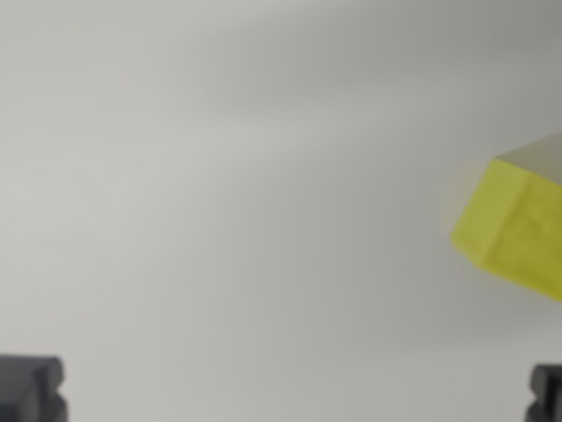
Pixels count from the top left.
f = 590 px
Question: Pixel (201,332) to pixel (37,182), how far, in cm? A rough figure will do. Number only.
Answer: 13

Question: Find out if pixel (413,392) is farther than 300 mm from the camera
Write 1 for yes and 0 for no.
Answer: 1

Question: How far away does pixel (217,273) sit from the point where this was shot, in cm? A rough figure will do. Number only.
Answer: 36

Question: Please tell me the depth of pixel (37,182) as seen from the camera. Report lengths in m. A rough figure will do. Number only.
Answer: 0.35

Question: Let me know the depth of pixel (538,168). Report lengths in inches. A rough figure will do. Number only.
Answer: 13

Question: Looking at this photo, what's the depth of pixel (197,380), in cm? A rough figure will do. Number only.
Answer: 38

